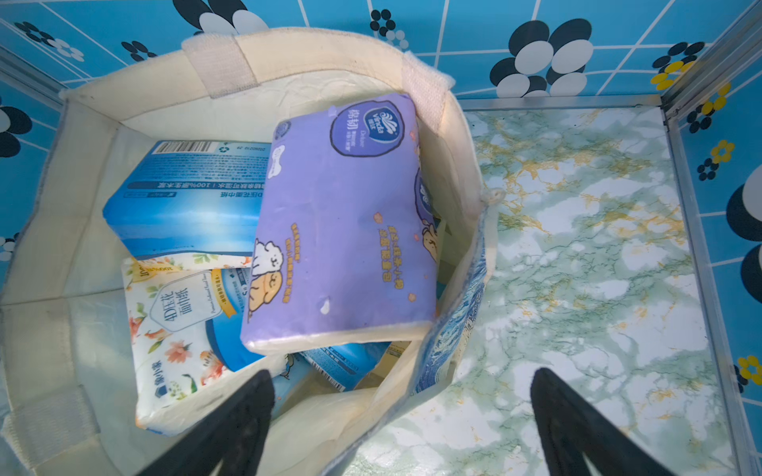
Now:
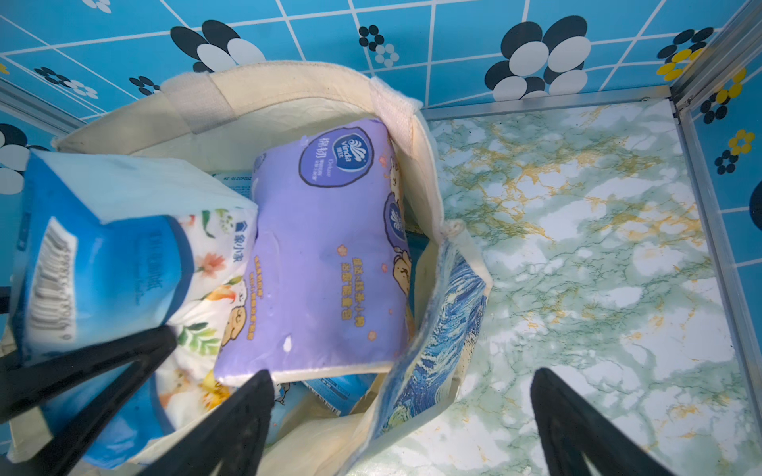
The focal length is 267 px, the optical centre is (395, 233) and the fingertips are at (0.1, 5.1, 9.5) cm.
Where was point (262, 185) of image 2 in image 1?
[288, 153]
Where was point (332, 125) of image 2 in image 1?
[356, 99]
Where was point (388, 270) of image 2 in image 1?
[420, 240]
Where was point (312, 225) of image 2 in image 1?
[347, 188]
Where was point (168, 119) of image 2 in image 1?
[185, 80]
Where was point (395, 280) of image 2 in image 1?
[426, 249]
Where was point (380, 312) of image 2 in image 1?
[417, 276]
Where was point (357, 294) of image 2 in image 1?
[395, 259]
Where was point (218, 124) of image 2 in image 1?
[238, 90]
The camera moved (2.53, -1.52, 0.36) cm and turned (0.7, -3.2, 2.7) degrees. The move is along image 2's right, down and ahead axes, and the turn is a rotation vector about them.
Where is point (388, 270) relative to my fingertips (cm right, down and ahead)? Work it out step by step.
In image 1: (420, 240)
Lens distortion: small
Without the rotation = (420, 240) rotated by (-0.7, 3.2, -2.7) degrees = (436, 242)
Shift in x = 436 - 388 = 48 px
Pixels from centre = 436 - 395 = 41 px
Depth = (focal length * move right - pixels from centre * move ahead) / shift = (267 * 2.53 - 41 * 0.36) / 48 = (675.51 - 14.76) / 48 = 660.75 / 48 = 13.8 cm
Right of the camera = (x - centre x) * depth / focal length = (388 - 395) * 13.8 / 267 = -0.4 cm
Down from the camera = (y - centre y) * depth / focal length = (270 - 233) * 13.8 / 267 = 1.9 cm
From the fingertips = (right, down, depth) - fingertips = (-0.4, 1.9, 13.8) - (0.1, 5.1, 9.5) = (-0.5, -3.2, 4.3) cm
Between the fingers? no
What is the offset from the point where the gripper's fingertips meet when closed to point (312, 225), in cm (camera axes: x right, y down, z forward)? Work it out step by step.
In image 1: (347, 188)
Lens distortion: small
Without the rotation = (347, 188) rotated by (-0.7, 3.2, -2.7) degrees = (360, 194)
Shift in x = 360 - 312 = 48 px
Pixels from centre = 360 - 395 = -35 px
Depth = (focal length * move right - pixels from centre * move ahead) / shift = (267 * 2.53 - (-35) * 0.36) / 48 = (675.51 - (-12.6)) / 48 = 688.11 / 48 = 14.3 cm
Right of the camera = (x - centre x) * depth / focal length = (312 - 395) * 14.3 / 267 = -4.4 cm
Down from the camera = (y - centre y) * depth / focal length = (225 - 233) * 14.3 / 267 = -0.4 cm
From the fingertips = (right, down, depth) - fingertips = (-4.4, -0.4, 14.3) - (0.1, 5.1, 9.5) = (-4.5, -5.5, 4.8) cm
Between the fingers? no
